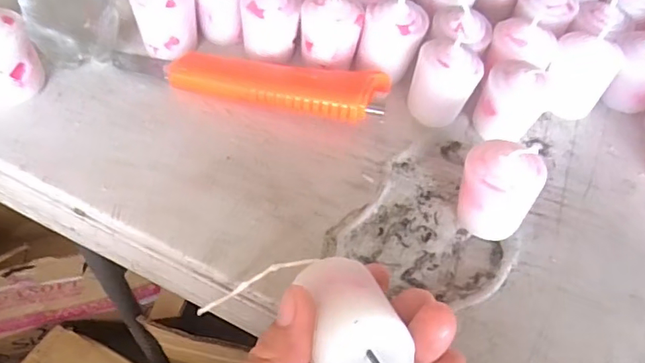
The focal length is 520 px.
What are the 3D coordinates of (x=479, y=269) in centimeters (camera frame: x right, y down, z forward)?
(8.3, 4.7, 27.5)

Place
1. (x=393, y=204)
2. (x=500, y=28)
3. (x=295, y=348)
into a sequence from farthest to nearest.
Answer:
(x=500, y=28) → (x=393, y=204) → (x=295, y=348)

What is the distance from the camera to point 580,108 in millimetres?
342

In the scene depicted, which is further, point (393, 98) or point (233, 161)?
point (393, 98)

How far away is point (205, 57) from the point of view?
0.324 metres

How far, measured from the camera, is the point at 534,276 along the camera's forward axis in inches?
10.61

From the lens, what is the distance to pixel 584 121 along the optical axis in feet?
1.124

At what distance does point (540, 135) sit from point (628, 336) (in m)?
0.134

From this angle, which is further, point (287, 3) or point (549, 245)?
point (287, 3)

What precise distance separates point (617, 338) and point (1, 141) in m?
0.345

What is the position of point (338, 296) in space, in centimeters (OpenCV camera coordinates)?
(0.6, 4.2, 19.1)

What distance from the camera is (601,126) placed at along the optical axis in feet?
1.115

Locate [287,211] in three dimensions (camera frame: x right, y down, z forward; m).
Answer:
(-0.019, 0.016, 0.281)

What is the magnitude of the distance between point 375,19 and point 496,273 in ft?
0.539

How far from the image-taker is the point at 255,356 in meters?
0.181

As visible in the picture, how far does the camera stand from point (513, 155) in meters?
0.256

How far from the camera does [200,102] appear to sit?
1.052 ft

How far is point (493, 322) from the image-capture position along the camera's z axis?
0.828 feet

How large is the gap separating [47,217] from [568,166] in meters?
0.312

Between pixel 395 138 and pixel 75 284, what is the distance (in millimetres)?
641

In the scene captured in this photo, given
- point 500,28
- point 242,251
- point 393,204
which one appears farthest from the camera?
point 500,28

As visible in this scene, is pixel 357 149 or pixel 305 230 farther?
pixel 357 149

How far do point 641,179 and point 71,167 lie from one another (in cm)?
33.2
